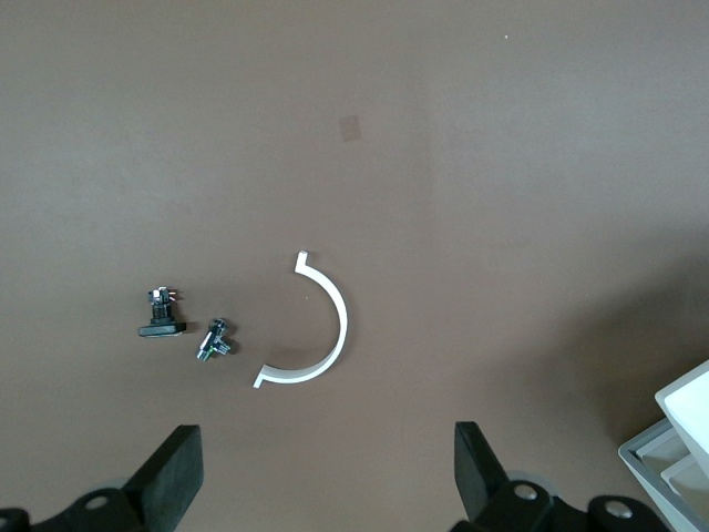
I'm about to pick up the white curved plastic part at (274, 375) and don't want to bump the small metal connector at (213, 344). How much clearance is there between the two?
4.9 centimeters.

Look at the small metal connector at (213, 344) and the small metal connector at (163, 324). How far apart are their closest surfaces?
3.1 centimeters.

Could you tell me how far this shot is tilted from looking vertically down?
9°.

